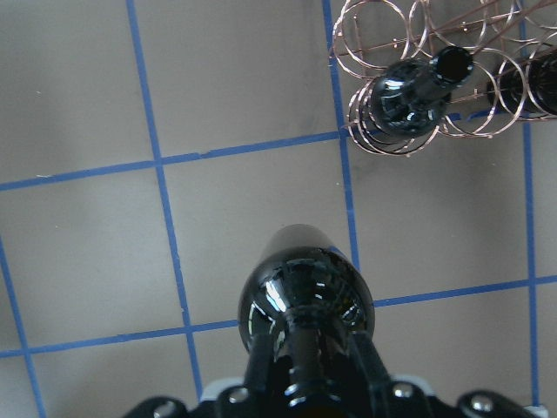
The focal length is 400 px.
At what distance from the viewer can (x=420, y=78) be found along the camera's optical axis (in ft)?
1.004

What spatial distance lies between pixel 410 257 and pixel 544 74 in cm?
26.9

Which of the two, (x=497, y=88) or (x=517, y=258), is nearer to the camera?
(x=497, y=88)

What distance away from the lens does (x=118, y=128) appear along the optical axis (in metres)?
0.528

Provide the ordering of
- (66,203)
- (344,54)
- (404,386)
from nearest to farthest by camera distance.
(404,386) → (344,54) → (66,203)

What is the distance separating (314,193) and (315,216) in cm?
3.1

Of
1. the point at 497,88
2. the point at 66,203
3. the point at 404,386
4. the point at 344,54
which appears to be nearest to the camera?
the point at 404,386

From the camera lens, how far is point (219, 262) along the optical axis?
0.556 meters

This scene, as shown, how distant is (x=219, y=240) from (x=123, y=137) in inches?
7.36

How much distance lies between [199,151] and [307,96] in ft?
0.519

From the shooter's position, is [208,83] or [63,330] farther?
[63,330]

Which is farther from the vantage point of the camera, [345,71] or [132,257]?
[132,257]

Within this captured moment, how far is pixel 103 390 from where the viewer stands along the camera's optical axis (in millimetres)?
590

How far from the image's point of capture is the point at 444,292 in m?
0.559

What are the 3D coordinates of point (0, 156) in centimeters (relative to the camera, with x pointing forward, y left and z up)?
(53.6, 37.9, 6.7)

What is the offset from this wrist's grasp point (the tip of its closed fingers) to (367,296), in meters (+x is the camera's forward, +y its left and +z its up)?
(0.053, -0.034, 0.012)

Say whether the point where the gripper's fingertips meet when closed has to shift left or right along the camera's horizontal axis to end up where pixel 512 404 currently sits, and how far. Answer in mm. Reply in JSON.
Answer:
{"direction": "right", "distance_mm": 49}

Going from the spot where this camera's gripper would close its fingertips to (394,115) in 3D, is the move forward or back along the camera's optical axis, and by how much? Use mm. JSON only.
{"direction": "forward", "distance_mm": 197}

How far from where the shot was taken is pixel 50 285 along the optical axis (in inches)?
22.22

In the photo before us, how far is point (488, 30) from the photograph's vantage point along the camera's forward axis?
502mm

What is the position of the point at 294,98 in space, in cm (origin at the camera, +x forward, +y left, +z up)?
(52.0, -1.4, 13.9)

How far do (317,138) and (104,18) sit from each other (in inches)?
12.17

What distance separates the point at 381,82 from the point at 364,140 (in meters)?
0.120

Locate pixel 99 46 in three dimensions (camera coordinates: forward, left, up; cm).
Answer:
(51.2, 23.5, 20.4)

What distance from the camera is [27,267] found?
0.561 m

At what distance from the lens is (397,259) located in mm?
552

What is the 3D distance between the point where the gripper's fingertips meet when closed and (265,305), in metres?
0.044
